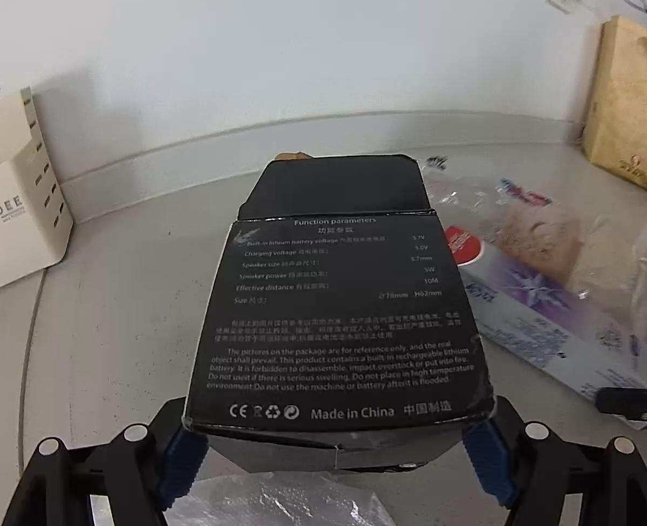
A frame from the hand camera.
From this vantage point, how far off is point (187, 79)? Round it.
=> 11 inches.
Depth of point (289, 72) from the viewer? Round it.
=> 13 inches.
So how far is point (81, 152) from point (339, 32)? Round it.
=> 12 inches.
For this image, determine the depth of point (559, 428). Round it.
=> 6 inches.
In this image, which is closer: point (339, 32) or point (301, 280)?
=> Point (301, 280).
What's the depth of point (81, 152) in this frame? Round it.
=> 11 inches.
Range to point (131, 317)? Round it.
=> 9 inches.
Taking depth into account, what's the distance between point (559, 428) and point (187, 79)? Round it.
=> 17 inches.
